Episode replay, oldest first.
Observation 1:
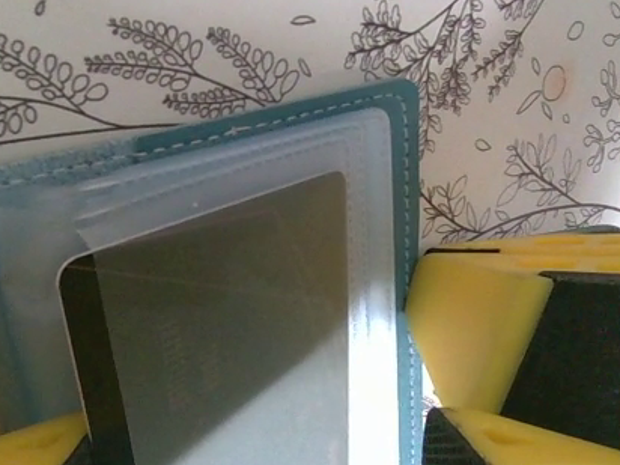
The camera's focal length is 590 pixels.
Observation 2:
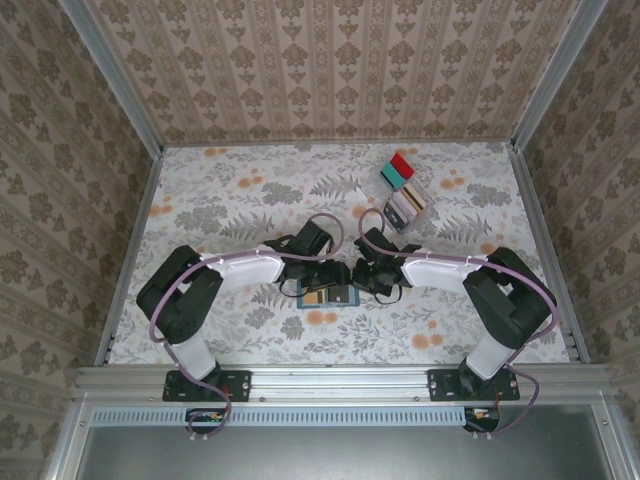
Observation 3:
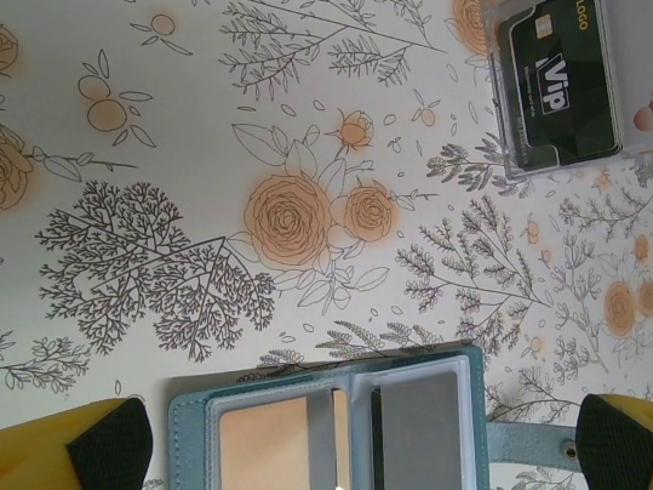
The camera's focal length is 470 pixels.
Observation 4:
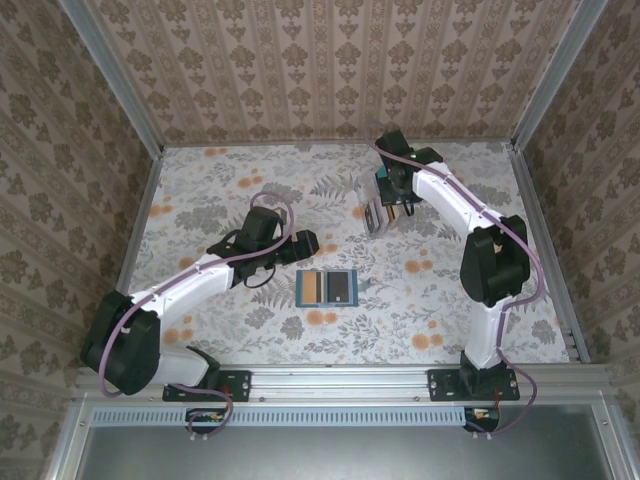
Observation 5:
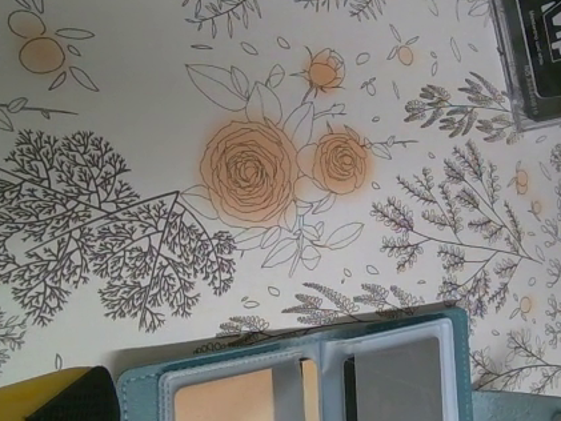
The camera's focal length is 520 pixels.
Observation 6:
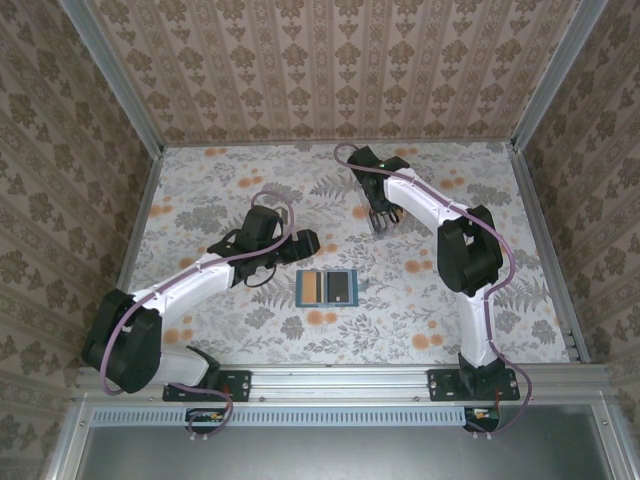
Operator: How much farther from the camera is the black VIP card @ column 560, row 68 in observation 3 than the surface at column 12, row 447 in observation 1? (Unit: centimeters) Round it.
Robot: 18 cm
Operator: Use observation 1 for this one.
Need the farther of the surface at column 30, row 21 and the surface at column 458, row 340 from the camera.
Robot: the surface at column 458, row 340
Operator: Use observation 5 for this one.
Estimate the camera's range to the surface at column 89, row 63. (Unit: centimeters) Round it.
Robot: about 18 cm
